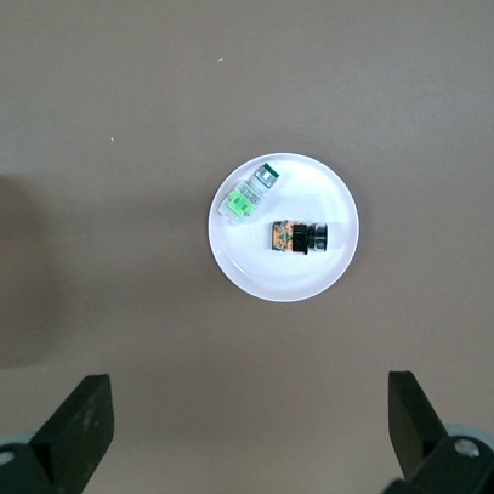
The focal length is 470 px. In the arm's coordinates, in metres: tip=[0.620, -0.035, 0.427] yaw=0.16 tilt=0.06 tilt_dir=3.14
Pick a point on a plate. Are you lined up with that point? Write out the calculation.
Plate: pixel (308, 196)
Where the gripper would land: (288, 222)
Offset right in the picture ≈ 0.025 m
Offset up in the picture ≈ 0.031 m
Picture right, in the arm's axes = (cos(yaw), sin(yaw)) = (cos(0.16), sin(0.16)) = (0.987, 0.159)
Picture up, in the arm's axes = (-sin(yaw), cos(yaw)) = (-0.159, 0.987)
Move = offset right · picture right + offset up · picture up = 0.025 · (0.987, 0.159) + 0.031 · (-0.159, 0.987) = (0.020, 0.035) m
Target = tip + move = (0.620, -0.035) + (0.020, 0.035) = (0.640, 0.000) m
Distance to move = √(0.020² + 0.035²) = 0.040 m
Lined up (within 0.02 m)? 0.040 ≥ 0.02, so no
